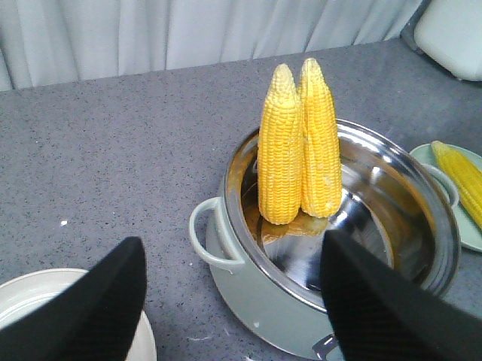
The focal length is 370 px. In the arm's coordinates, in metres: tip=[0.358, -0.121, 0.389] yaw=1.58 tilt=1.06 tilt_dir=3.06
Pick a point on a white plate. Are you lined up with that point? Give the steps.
White plate: pixel (24, 293)
Going straight down, the gripper lands: below the image
Gap right in the image: about -0.156 m
Gap up in the image: about 0.079 m
Image right, in the arm's axes = (cos(yaw), sin(yaw)) = (cos(1.58), sin(1.58)) = (-0.009, 1.000)
Image up, in the arm's axes = (-sin(yaw), cos(yaw)) = (-1.000, -0.009)
Move = gap right * image right + gap up * image up = -0.156 * (-0.009, 1.000) + 0.079 * (-1.000, -0.009) = (-0.078, -0.157) m
Goal = tip + move = (0.358, -0.121) + (-0.078, -0.157) = (0.280, -0.278) m
Length of the move = sqrt((-0.078)^2 + (-0.157)^2) = 0.175 m
Lined up (within 0.02 m)? 0.175 >= 0.02, so no
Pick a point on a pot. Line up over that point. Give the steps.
Pot: pixel (395, 210)
Going straight down, the gripper lands: below the image
Gap right in the image: about 0.231 m
Gap up in the image: about 0.172 m
Image right, in the arm's axes = (cos(yaw), sin(yaw)) = (cos(1.58), sin(1.58)) = (-0.009, 1.000)
Image up, in the arm's axes = (-sin(yaw), cos(yaw)) = (-1.000, -0.009)
Move = gap right * image right + gap up * image up = 0.231 * (-0.009, 1.000) + 0.172 * (-1.000, -0.009) = (-0.174, 0.229) m
Goal = tip + move = (0.358, -0.121) + (-0.174, 0.229) = (0.184, 0.108) m
Length of the move = sqrt((-0.174)^2 + 0.229^2) = 0.288 m
Lined up already (within 0.02 m)? 0.288 >= 0.02, so no
